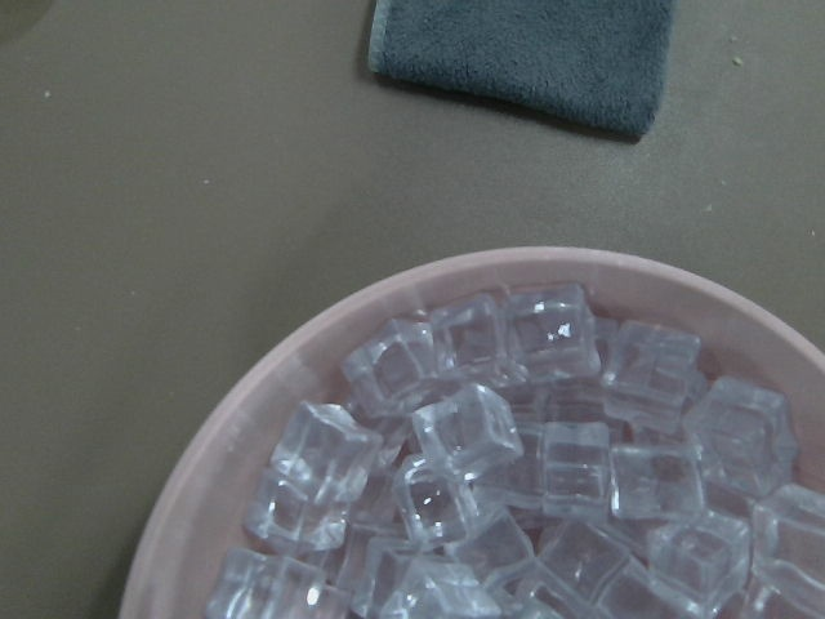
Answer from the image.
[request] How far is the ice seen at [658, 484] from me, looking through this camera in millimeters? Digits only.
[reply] 175
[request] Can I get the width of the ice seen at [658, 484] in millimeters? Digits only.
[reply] 24
